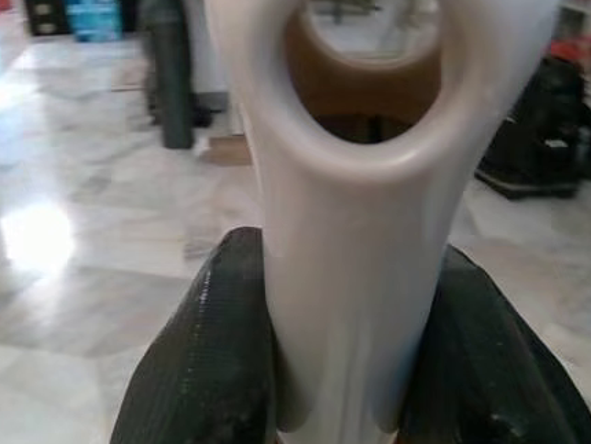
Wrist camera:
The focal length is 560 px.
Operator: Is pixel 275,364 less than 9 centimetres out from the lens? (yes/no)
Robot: yes
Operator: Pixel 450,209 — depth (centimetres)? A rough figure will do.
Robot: Its depth is about 6 centimetres.
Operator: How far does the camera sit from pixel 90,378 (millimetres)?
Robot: Its depth is about 1035 millimetres.
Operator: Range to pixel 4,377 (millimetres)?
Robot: Somewhere near 1037 millimetres.
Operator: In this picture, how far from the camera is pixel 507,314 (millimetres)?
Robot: Approximately 83 millimetres.
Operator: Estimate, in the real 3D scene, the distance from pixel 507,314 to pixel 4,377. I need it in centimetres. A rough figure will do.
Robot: Around 115 centimetres.
